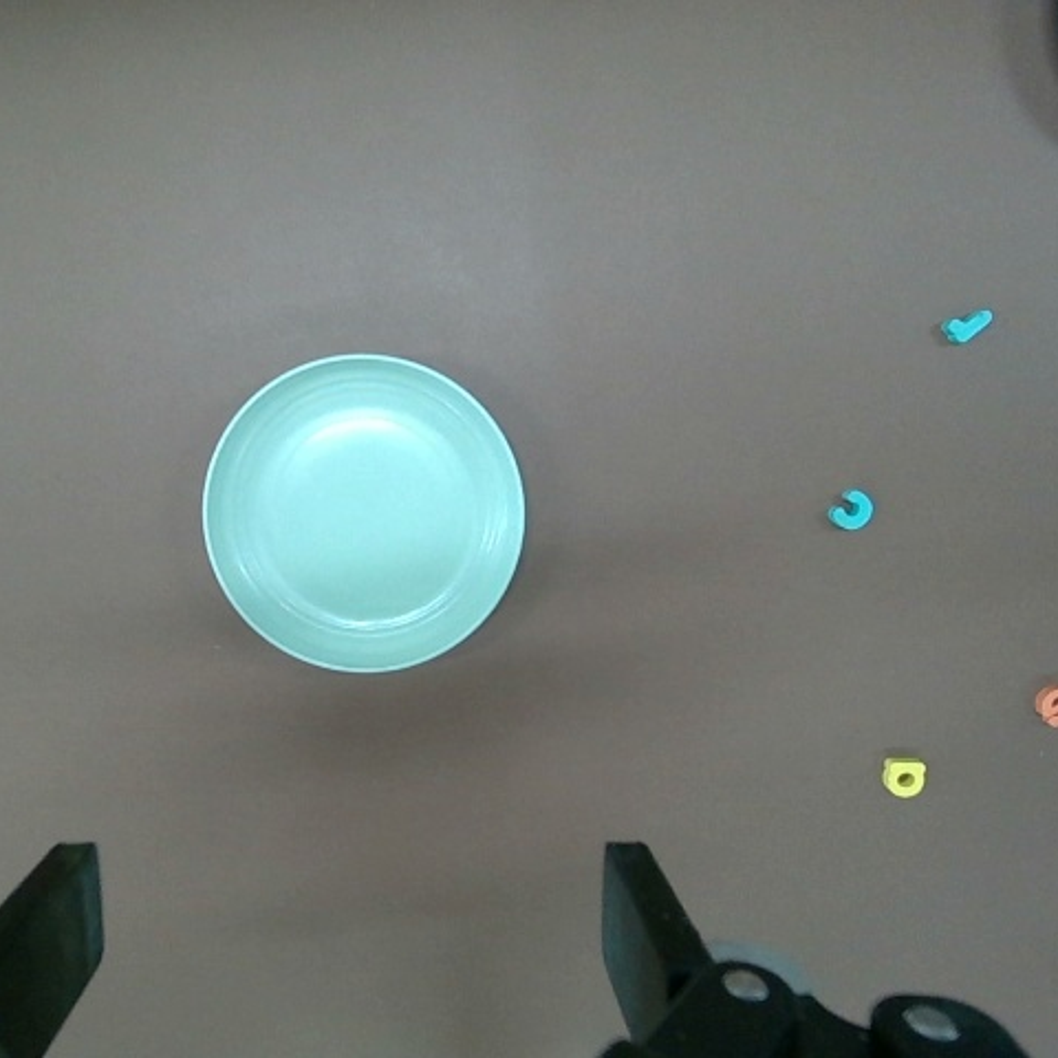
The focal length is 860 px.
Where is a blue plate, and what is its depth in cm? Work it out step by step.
Pixel: (364, 490)
Edges: (203, 513), (523, 513)
Size in pixels = 523 - 203 = 320 px
Physical size ~ 19.7 cm
Depth = focal length * physical size / size in pixels = 860 * 19.7 / 320 = 52.9 cm
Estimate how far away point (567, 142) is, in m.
0.52
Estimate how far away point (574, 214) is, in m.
0.52
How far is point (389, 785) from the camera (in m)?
0.58
